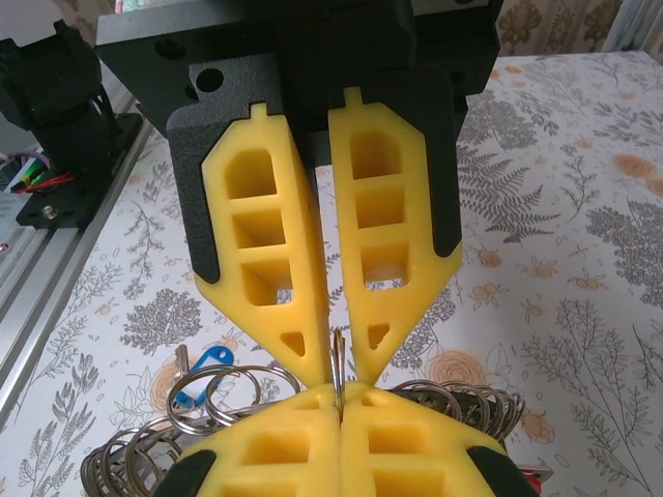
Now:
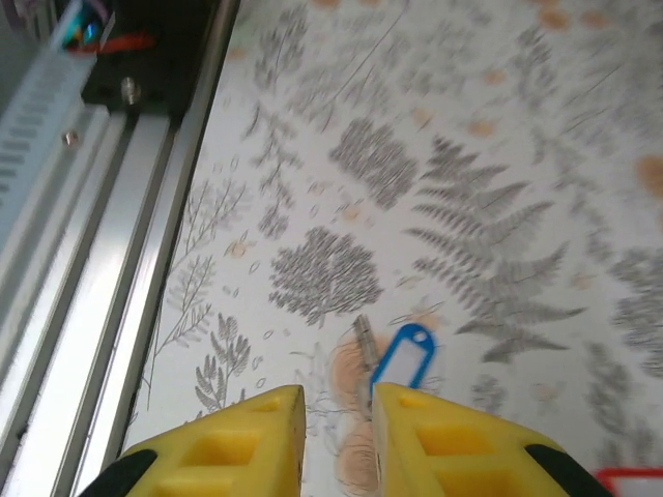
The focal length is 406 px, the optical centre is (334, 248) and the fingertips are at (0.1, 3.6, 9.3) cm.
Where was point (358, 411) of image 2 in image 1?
[165, 411]
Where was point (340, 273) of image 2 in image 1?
[174, 318]
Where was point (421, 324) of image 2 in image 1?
[225, 346]
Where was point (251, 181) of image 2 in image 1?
[125, 263]
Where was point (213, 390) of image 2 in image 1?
[65, 405]
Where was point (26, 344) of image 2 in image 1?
out of view
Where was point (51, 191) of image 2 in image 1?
out of view
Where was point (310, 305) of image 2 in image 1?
[148, 341]
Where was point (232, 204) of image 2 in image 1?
[108, 279]
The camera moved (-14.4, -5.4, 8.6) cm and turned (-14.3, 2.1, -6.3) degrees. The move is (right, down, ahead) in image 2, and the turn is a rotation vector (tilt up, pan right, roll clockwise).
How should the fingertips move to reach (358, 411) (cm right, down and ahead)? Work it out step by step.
Match in image 1: (165, 411)
Lens distortion: small
Corrected for the turn = (165, 411) rotated by (14.3, -2.1, 6.3) degrees = (147, 285)
Parallax in x = 147 − 358 = -211 px
Pixels from centre = 147 − 334 = -187 px
Depth = (focal length × move right − pixels from centre × move ahead) / parallax = (406 × (-14.4) − (-187) × 8.6) / (-211) = (-5846.4 − (-1608.2)) / (-211) = -4238.2 / (-211) = 20.1 cm
Right of the camera = (x − centre x) × depth / focal length = (358 − 334) × 20.1 / 406 = 1.2 cm
Down from the camera = (y − centre y) × depth / focal length = (411 − 248) × 20.1 / 406 = 8.1 cm
From the fingertips = (right, down, depth) − fingertips = (1.2, 8.1, 20.1) − (0.1, 3.6, 9.3) = (1.1, 4.5, 10.8) cm
Between the fingers? no
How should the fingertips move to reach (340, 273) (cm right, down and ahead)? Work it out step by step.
Match in image 1: (174, 318)
Lens distortion: small
Corrected for the turn = (174, 318) rotated by (14.3, -2.1, 6.3) degrees = (156, 197)
Parallax in x = 156 − 340 = -184 px
Pixels from centre = 156 − 334 = -178 px
Depth = (focal length × move right − pixels from centre × move ahead) / parallax = (406 × (-14.4) − (-178) × 8.6) / (-184) = (-5846.4 − (-1530.8)) / (-184) = -4315.6 / (-184) = 23.5 cm
Right of the camera = (x − centre x) × depth / focal length = (340 − 334) × 23.5 / 406 = 0.3 cm
Down from the camera = (y − centre y) × depth / focal length = (273 − 248) × 23.5 / 406 = 1.4 cm
From the fingertips = (right, down, depth) − fingertips = (0.3, 1.4, 23.5) − (0.1, 3.6, 9.3) = (0.2, -2.2, 14.2) cm
Between the fingers? no
